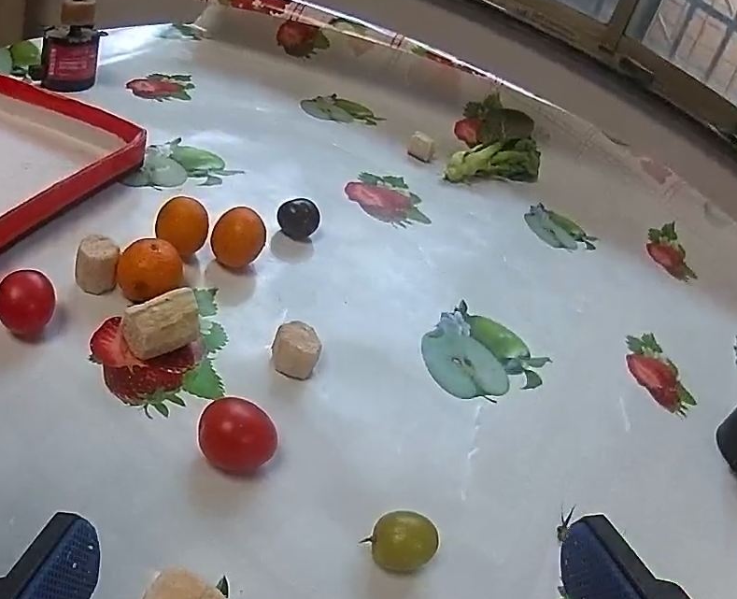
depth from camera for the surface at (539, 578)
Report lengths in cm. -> 24.1 centimetres.
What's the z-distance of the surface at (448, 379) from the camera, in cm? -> 32.8 centimetres.
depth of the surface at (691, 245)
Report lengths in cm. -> 63.0 centimetres.
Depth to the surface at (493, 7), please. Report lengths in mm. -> 1230 millimetres.
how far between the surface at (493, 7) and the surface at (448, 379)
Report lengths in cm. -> 119.9 centimetres.
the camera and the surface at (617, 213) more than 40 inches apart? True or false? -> False.
